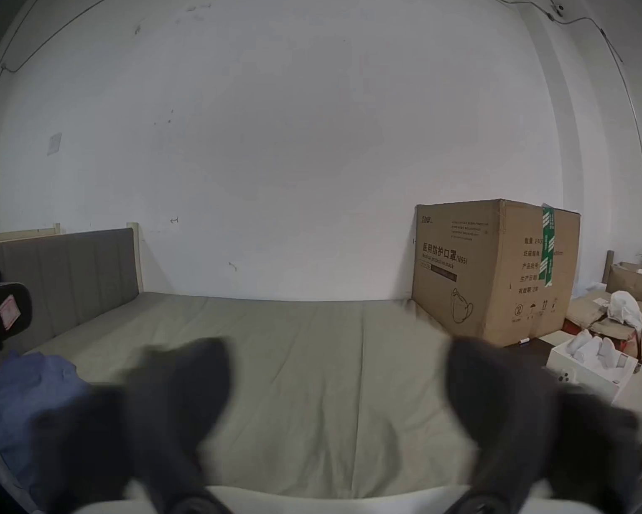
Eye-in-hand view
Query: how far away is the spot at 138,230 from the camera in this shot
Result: Its depth is about 107.5 cm.
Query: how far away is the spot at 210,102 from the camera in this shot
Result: Its depth is about 98.6 cm.
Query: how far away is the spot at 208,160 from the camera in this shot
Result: Its depth is about 104.2 cm.
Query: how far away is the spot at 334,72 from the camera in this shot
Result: Its depth is about 99.0 cm.
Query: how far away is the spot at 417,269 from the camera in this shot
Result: Its depth is about 113.9 cm.
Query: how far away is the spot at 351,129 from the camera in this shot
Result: Its depth is about 105.1 cm.
